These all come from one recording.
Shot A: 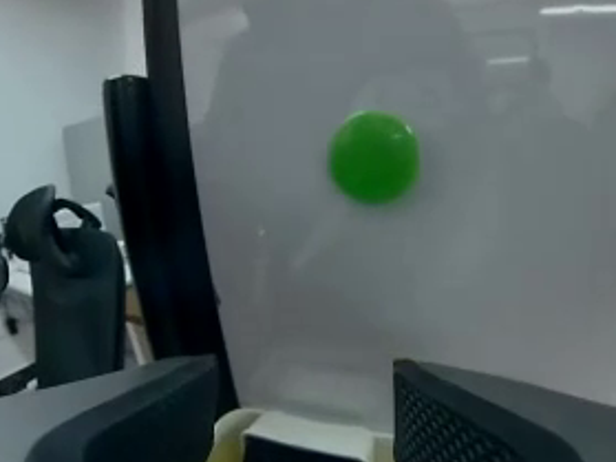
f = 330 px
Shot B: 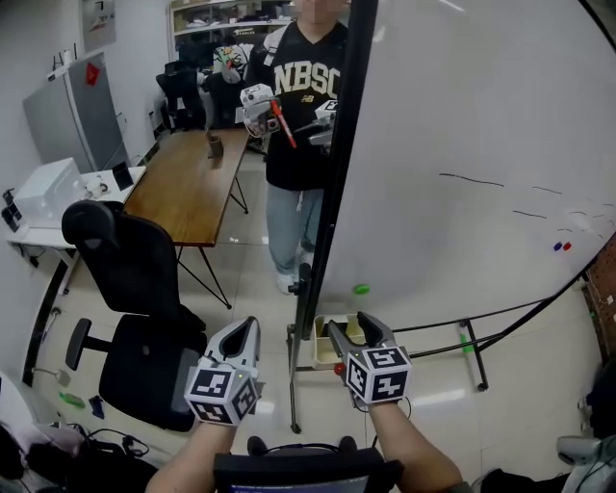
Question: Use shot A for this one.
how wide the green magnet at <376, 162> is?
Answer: It's about 2.9 cm across.

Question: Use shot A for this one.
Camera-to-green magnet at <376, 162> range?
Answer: Roughly 10.1 cm from the viewpoint.

